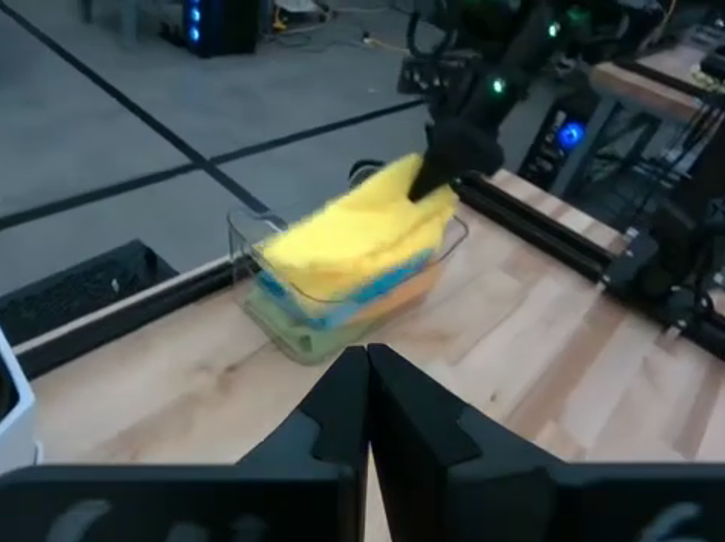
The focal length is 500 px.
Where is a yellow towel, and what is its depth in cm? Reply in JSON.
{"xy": [371, 230], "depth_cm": 53.3}
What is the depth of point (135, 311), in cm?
52.1
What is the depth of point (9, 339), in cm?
80.2
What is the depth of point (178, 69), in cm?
326.2
